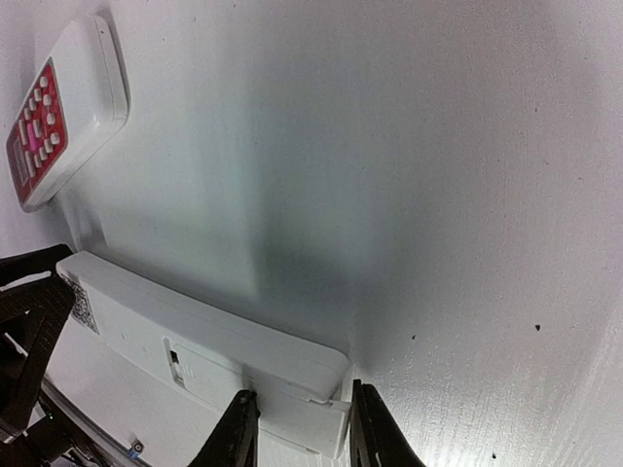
> In three-dimensional space, how far apart are the spot at pixel [366, 158] and the spot at pixel [429, 426], in m?
0.088
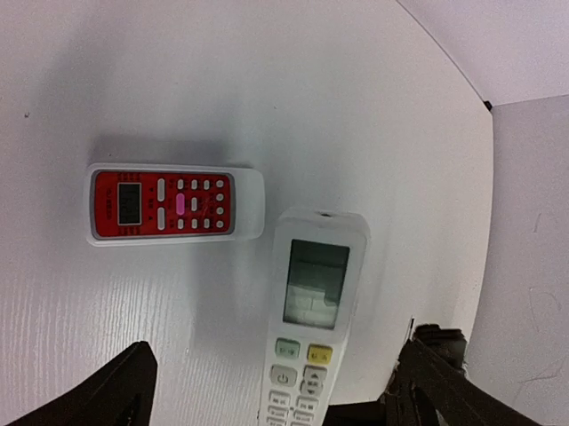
> In three-dimensional space, how far apart are the spot at pixel [410, 348] and the spot at pixel [124, 293], in m?
0.185
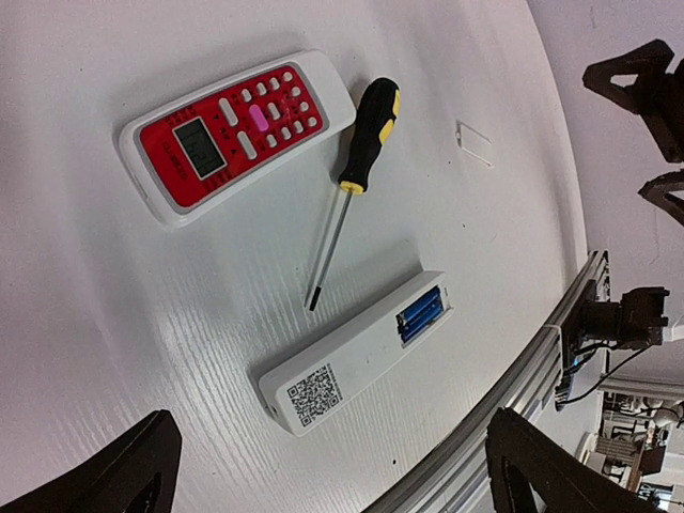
> In three-dimensional space, how far apart are the spot at pixel [30, 152] and the spot at pixel [612, 420], in m?
3.585
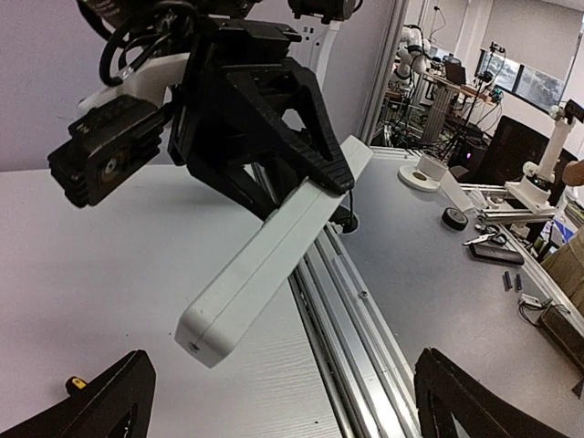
> In three-dimensional space, how far apart are the spot at pixel [359, 67] and the spot at pixel [449, 318], in m?
0.593
